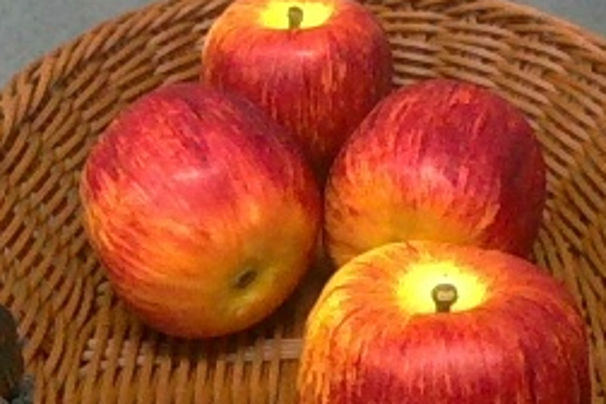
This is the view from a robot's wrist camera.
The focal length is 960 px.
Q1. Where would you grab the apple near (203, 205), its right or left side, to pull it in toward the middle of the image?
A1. Right

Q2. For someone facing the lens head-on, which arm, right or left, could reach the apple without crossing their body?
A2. Right

